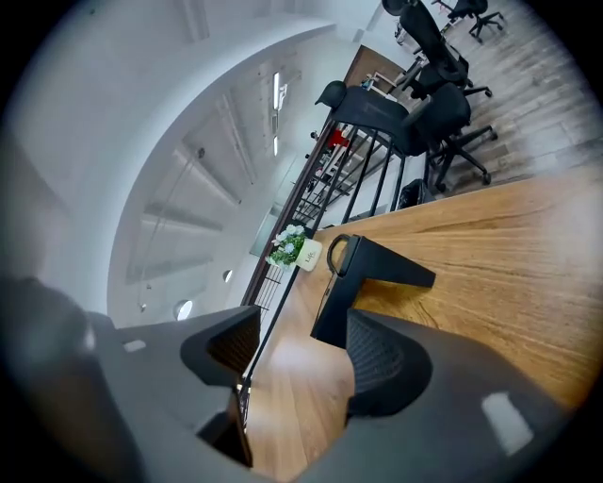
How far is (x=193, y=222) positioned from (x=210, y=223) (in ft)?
3.09

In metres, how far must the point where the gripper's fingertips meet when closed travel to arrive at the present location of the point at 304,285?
0.48

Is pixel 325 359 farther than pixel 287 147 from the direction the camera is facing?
No

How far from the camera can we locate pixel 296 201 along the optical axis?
0.86 m

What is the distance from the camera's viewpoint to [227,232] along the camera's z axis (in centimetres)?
557.0

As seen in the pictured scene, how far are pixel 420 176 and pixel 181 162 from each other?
11.994 ft

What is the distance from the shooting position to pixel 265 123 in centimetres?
366.1

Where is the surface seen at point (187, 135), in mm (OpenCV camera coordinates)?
(-2133, -1939, 1853)

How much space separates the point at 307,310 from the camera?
41.5 centimetres

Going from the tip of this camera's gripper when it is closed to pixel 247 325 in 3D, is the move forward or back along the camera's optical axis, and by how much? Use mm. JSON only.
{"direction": "back", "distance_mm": 34}

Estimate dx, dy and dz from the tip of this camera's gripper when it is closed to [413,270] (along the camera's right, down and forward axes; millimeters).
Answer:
(123, -21, 21)

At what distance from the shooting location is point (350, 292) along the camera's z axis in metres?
0.14

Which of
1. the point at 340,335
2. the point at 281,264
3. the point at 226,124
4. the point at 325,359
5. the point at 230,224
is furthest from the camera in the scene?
the point at 230,224

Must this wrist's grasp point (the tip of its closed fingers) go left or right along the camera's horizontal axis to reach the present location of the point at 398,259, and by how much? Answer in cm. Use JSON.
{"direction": "right", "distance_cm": 10.5}

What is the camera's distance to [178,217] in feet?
9.30

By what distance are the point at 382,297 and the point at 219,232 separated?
20.678 feet

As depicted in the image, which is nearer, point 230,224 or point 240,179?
point 240,179

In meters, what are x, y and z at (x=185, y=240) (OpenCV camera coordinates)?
(-3.375, 0.005, 3.408)

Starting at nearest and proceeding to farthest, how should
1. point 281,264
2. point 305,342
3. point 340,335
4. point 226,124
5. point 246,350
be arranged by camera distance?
point 246,350, point 340,335, point 305,342, point 281,264, point 226,124

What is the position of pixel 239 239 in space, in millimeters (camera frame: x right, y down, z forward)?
(-2621, -32, 5626)

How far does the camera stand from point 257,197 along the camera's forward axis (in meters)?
5.52

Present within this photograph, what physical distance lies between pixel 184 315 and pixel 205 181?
3.25 metres

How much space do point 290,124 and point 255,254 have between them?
5145mm

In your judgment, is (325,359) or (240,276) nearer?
(325,359)

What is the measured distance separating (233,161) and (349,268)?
4.88 m

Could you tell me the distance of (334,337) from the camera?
13.1cm

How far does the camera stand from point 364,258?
136 mm
